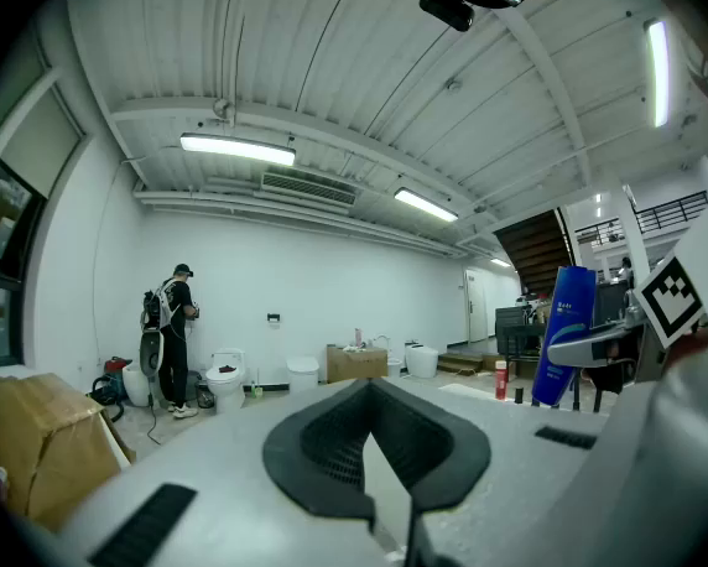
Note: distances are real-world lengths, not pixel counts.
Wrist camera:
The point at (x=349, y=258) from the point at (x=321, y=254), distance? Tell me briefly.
0.52 metres
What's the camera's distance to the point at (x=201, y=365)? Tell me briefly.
The depth is 2.05 metres.
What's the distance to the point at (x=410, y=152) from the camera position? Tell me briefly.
1.90 metres, roughly.
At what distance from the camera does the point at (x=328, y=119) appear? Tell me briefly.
Depth: 1.51 metres.
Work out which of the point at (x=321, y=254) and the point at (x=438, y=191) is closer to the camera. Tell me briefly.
The point at (x=438, y=191) is closer.
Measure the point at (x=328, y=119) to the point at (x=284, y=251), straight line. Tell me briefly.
They're about 1.94 metres apart.
